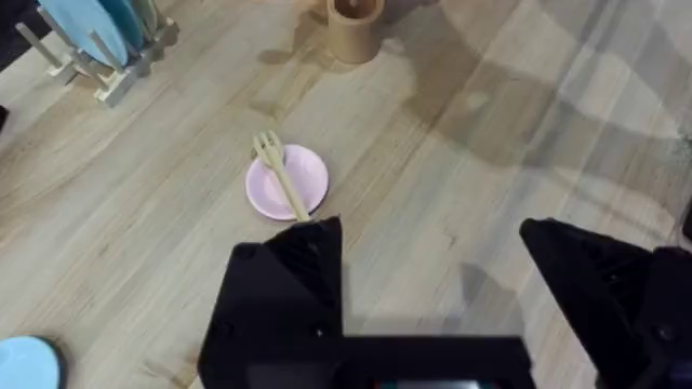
Question: What's the distance to the spot at (x=683, y=126) from the camera position?
Answer: Roughly 16 inches.

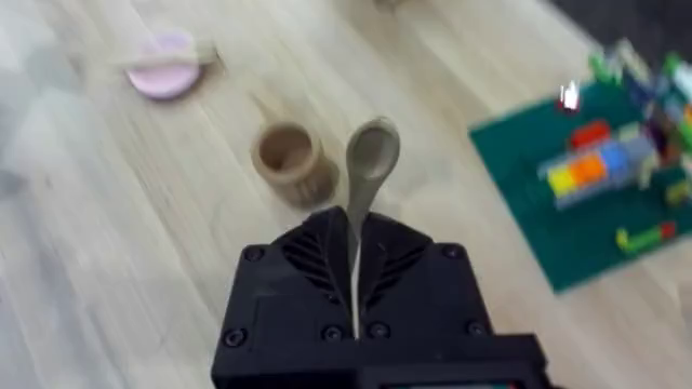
Question: What's the distance to the spot at (x=506, y=253) from the camera position?
Answer: Roughly 14 inches.

